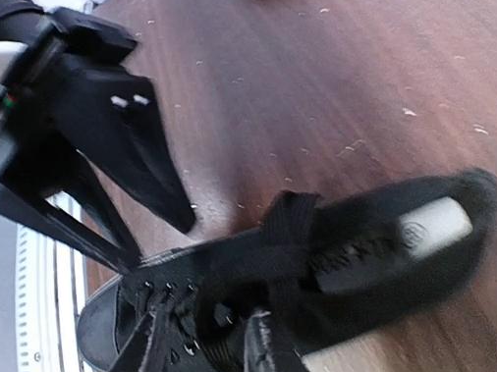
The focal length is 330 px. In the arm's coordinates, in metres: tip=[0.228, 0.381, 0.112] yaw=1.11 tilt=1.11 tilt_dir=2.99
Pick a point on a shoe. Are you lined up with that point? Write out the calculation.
Shoe: pixel (234, 307)
Spot straight below the gripper: (238, 324)
Gap right in the image: about 0.000 m
Gap up in the image: about 0.006 m
Image right, in the arm's axes = (cos(yaw), sin(yaw)) = (cos(1.11), sin(1.11)) = (0.445, 0.896)
Image up, in the arm's axes = (-sin(yaw), cos(yaw)) = (-0.896, 0.445)
Move = gap right * image right + gap up * image up = 0.000 * (0.445, 0.896) + 0.006 * (-0.896, 0.445) = (-0.005, 0.003) m
Goal = tip + move = (0.228, 0.381) + (-0.005, 0.003) = (0.223, 0.384) m
Length of the move = sqrt((-0.005)^2 + 0.003^2) = 0.006 m
Lined up (within 0.02 m)? 0.006 < 0.02, so yes
